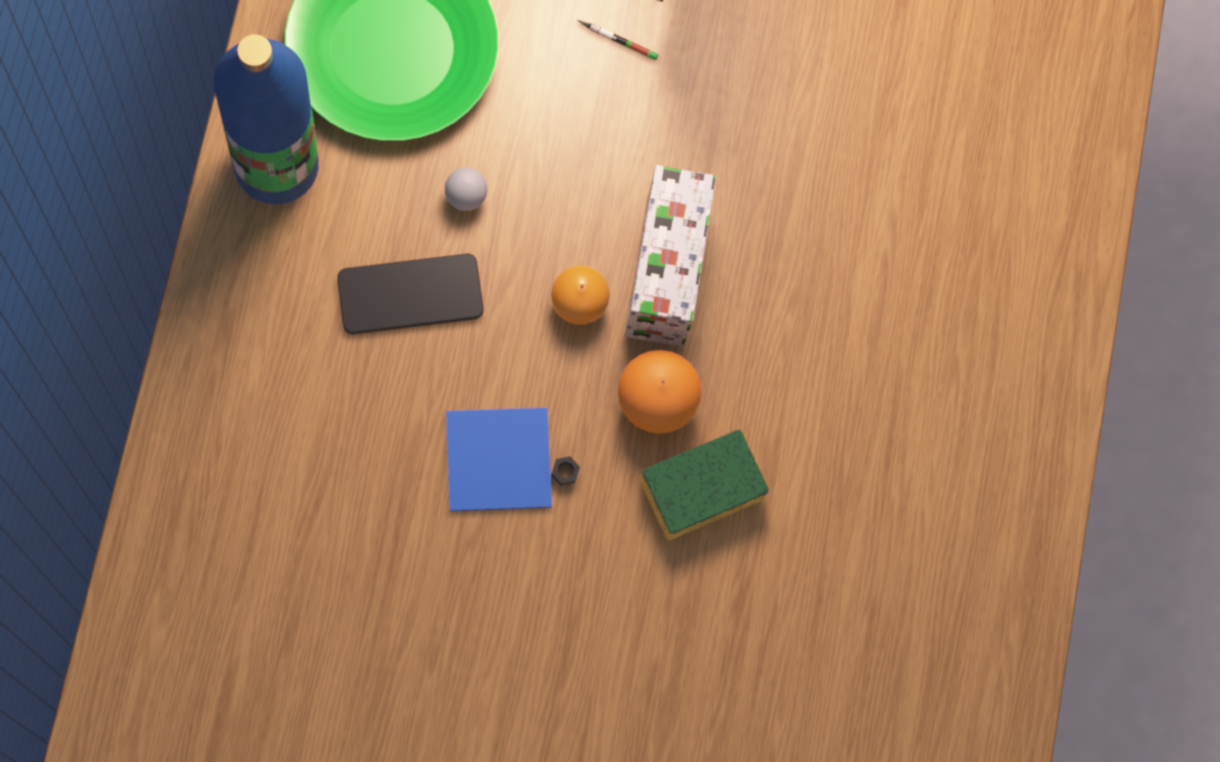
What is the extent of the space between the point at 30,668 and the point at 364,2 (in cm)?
98.0

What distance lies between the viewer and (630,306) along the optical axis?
246.9 centimetres

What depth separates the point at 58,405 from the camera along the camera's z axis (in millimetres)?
2853

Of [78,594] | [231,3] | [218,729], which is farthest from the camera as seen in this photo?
[231,3]

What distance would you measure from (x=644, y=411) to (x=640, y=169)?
0.28 meters

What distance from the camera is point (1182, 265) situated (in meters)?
3.56

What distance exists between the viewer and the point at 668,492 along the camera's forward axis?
7.991 ft

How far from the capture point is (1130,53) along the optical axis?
263.2 cm

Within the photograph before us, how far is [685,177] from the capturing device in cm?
246.0

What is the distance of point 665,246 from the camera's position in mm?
2440

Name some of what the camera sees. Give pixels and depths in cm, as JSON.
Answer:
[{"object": "sponge", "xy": [703, 484], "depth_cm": 244.0}, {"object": "phone", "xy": [410, 293], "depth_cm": 250.2}]

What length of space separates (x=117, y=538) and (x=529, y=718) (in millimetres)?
445

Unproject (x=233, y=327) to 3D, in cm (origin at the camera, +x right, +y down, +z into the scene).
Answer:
(-38.2, -5.5, 248.9)

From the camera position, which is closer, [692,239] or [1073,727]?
[692,239]

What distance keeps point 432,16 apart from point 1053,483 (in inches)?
31.91

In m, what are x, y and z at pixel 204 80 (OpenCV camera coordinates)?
(-0.558, -0.414, 3.372)

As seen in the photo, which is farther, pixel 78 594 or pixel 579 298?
pixel 78 594

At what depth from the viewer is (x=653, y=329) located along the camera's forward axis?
247.0cm
